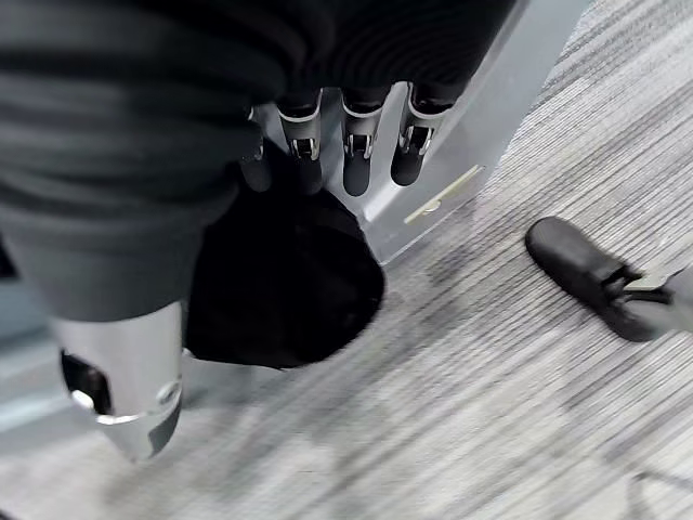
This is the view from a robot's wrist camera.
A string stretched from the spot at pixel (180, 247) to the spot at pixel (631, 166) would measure 23 in.
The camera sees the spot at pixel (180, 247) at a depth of 3 in.
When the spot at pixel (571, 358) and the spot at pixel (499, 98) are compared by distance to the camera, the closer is the spot at pixel (499, 98).
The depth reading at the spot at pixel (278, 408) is 18 in.
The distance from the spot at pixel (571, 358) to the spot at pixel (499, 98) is 13 in.
